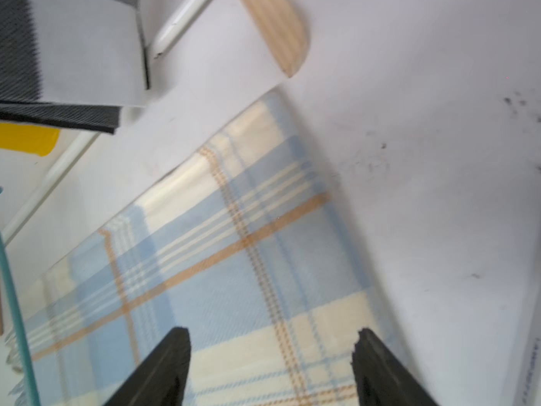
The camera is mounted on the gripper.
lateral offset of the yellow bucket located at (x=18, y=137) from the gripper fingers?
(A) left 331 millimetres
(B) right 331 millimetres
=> A
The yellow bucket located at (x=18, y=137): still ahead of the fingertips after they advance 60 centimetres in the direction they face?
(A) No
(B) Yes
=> A
